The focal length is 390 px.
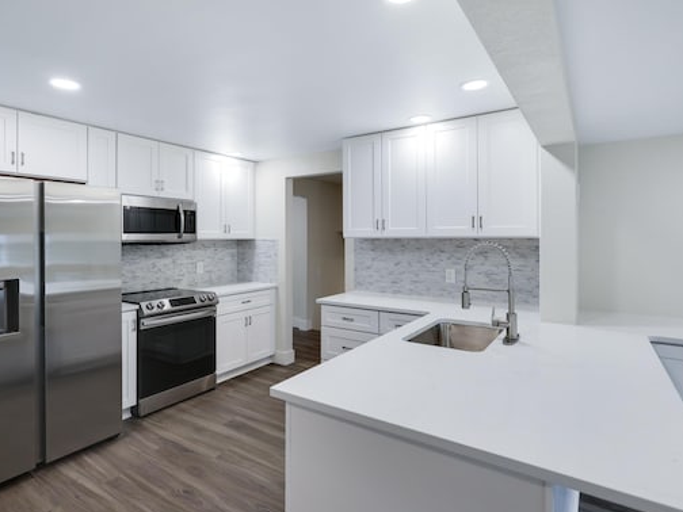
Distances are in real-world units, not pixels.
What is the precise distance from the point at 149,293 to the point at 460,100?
3.09 m

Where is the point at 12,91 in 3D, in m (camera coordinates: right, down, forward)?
(-2.02, -1.01, 2.24)

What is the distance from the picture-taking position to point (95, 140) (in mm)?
3001

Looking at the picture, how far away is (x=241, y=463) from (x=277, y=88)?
2.41m

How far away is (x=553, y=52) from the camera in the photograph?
126cm

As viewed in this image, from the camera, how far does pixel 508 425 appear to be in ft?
3.83

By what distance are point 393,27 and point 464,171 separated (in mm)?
1591

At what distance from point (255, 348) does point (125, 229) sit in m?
1.88

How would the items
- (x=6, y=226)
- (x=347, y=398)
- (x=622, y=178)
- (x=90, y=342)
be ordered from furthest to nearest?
(x=622, y=178) → (x=90, y=342) → (x=6, y=226) → (x=347, y=398)

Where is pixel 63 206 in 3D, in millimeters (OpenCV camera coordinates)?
(-1854, -329, 2461)

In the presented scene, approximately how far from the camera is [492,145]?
2.93 meters

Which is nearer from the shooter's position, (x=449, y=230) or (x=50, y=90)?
(x=50, y=90)

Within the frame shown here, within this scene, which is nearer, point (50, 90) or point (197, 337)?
point (50, 90)

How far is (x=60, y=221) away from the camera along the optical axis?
244 cm

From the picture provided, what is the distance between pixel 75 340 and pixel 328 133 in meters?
2.52

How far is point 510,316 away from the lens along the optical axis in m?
2.11

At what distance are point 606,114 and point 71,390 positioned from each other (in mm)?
3835

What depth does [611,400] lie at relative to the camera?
1381 millimetres

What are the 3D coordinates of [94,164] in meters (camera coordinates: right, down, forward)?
(-2.00, -0.74, 3.00)

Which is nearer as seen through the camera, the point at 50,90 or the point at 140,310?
the point at 50,90

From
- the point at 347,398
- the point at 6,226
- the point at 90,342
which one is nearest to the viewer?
the point at 347,398

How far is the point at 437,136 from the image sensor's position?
3168 millimetres

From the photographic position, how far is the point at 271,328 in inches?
176
